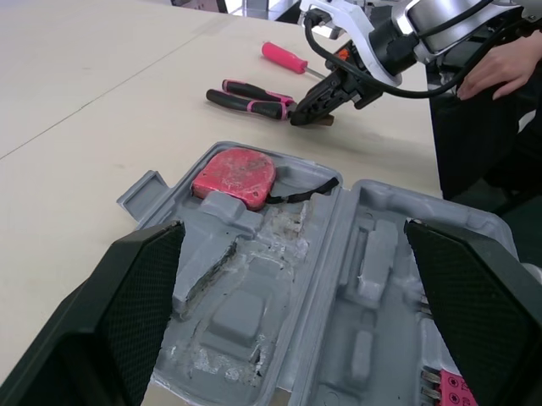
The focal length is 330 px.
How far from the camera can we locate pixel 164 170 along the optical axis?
31.2 centimetres

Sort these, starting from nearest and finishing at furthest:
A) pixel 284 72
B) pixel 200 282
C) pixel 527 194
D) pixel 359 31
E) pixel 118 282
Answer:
pixel 118 282 → pixel 200 282 → pixel 359 31 → pixel 284 72 → pixel 527 194

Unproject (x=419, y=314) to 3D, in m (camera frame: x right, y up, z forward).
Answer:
(0.091, -0.068, 0.202)

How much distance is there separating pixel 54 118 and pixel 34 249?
193mm

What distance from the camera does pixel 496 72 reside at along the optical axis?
0.67 meters

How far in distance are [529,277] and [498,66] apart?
77.5 centimetres

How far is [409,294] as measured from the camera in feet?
0.70

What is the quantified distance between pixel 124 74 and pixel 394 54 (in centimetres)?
35.8

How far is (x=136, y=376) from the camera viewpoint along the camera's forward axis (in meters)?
0.07

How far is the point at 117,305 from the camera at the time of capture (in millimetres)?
61

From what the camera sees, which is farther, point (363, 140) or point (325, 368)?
point (363, 140)

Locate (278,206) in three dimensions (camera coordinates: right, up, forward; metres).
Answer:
(0.006, -0.003, 0.268)

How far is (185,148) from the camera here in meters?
0.34

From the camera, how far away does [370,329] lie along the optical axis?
0.632 feet

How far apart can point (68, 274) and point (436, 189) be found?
30.9 cm

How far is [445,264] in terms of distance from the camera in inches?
3.15

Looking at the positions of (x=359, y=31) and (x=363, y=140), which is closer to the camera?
(x=359, y=31)

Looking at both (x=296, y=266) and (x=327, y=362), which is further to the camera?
(x=296, y=266)

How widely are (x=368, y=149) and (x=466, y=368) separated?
0.30 meters

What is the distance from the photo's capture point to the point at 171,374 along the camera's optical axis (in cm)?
17.0

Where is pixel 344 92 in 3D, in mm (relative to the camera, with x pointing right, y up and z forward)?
(73, 109, 330)

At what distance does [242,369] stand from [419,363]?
9.6 centimetres

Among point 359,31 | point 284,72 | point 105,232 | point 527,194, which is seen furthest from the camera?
point 527,194
